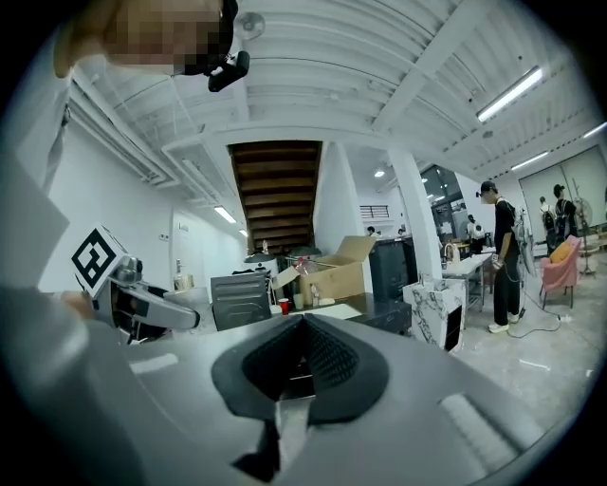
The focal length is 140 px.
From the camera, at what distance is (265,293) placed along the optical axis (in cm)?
118.3

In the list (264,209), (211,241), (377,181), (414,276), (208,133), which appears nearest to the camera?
(208,133)

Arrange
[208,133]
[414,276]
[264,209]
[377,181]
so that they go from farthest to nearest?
1. [377,181]
2. [264,209]
3. [414,276]
4. [208,133]

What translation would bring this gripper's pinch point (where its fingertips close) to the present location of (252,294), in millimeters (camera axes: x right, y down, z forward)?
(-439, 414, 1067)

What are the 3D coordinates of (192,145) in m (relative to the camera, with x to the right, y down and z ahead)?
(-1.435, -1.233, 1.356)

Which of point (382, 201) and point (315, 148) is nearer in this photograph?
point (315, 148)

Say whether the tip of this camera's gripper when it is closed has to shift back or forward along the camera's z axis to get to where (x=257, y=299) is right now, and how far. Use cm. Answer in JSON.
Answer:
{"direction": "forward", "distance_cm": 106.6}

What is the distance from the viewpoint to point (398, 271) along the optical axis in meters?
1.565

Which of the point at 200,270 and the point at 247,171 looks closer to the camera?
the point at 247,171

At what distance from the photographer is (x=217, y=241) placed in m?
3.751

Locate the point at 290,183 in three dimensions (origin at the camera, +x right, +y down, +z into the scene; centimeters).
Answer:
(-20.4, -91.4, 216.3)

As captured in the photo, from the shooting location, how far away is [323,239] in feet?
8.690

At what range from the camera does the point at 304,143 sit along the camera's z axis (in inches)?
70.93

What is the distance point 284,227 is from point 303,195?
34.35 inches

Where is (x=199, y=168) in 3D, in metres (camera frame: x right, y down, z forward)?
(-1.515, -1.065, 1.684)

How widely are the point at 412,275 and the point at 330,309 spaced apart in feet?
4.981

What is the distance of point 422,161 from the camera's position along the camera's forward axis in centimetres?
468.5

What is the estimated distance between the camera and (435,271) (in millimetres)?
1355

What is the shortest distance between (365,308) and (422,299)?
0.667m

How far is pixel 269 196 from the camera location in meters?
2.307

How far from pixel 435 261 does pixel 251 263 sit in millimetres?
2432

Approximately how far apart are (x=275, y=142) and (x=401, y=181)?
183.7cm

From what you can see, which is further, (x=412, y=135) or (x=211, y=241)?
(x=211, y=241)

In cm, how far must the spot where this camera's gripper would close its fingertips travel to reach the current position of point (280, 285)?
106.7

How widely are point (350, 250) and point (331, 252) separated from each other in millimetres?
853

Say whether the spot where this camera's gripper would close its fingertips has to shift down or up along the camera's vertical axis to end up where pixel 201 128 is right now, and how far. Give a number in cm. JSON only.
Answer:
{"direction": "up", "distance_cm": 134.5}

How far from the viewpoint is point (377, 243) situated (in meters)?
1.567
